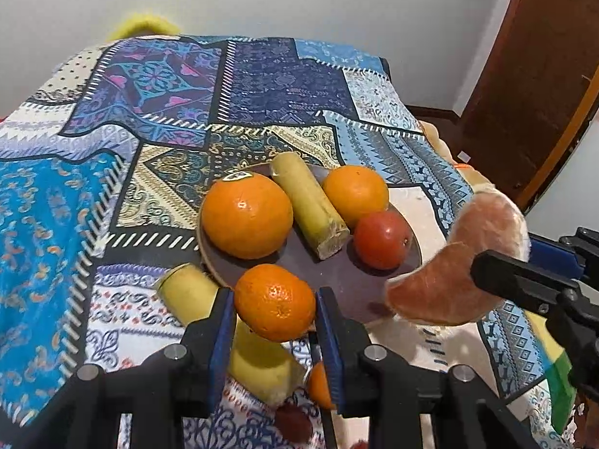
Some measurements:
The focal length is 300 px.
Edge to edge, the small mandarin near [274, 301] spans 3cm.
Looking through the camera, the small mandarin near [274, 301] is about 10cm away.
